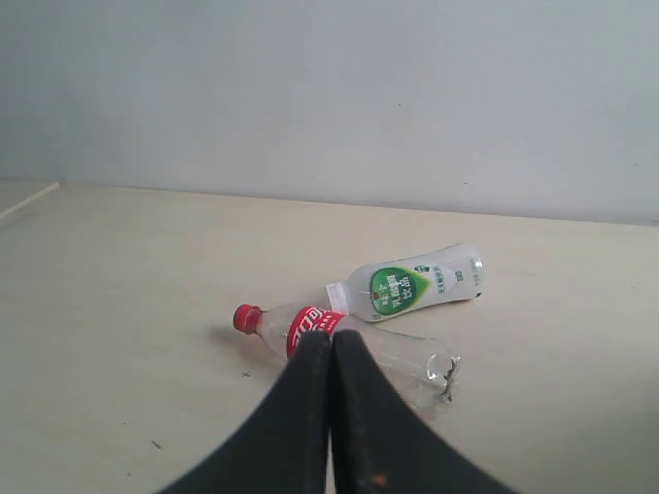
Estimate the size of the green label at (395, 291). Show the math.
Actual size ≈ 6.0 cm
Edge pixels: (371, 291), (424, 291)
Size in pixels = 424 - 371 = 53 px
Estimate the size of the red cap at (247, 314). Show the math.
Actual size ≈ 3.0 cm
Edge pixels: (243, 331), (250, 304)
Size in pixels = √((250 - 243)² + (331 - 304)²) = 28 px
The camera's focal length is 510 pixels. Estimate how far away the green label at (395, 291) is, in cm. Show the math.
Distance = focal length · actual size / size in pixels = 510 · 6.0 / 53 = 57.7 cm
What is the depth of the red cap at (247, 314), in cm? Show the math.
Distance = focal length · actual size / size in pixels = 510 · 3.0 / 28 = 54.6 cm
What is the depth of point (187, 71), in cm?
82.4
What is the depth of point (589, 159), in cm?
67.4
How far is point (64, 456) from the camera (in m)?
0.475
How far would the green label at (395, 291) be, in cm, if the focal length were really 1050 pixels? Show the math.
Distance = focal length · actual size / size in pixels = 1050 · 6.0 / 53 = 118.9 cm
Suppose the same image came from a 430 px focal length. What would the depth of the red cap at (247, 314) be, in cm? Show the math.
Distance = focal length · actual size / size in pixels = 430 · 3.0 / 28 = 46.1 cm
